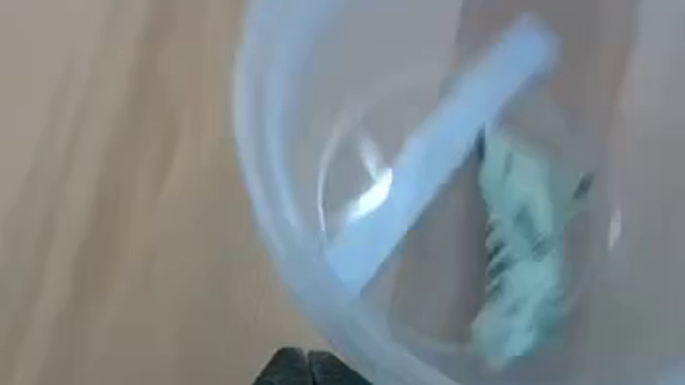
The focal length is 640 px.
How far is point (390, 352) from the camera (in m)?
0.137
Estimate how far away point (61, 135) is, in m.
0.149
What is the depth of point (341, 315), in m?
0.138
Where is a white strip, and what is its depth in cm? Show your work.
Position in the image: (437, 151)
Opposite edges: (414, 132), (455, 168)
Apparent size = √((455 − 414)² + (168 − 132)²) = 55 px
True size ≈ 1.3 cm
Distance = focal length × true size ÷ apparent size = 640 × 1.3 ÷ 55 = 15.1 cm
